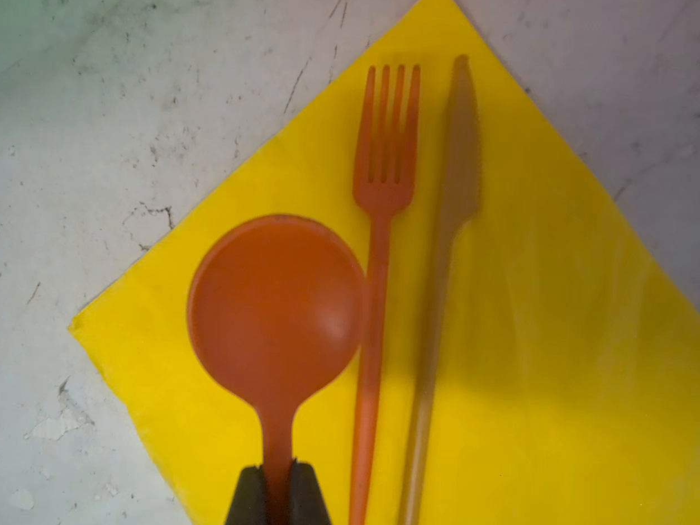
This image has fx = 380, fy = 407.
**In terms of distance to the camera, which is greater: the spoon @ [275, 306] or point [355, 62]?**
Point [355, 62]

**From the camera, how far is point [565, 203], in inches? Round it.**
Roughly 6 in

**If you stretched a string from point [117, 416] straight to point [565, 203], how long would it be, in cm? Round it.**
Roughly 20 cm

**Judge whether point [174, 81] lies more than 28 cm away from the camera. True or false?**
False

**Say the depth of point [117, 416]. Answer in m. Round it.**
Roughly 0.16 m

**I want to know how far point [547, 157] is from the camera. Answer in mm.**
Roughly 149 mm

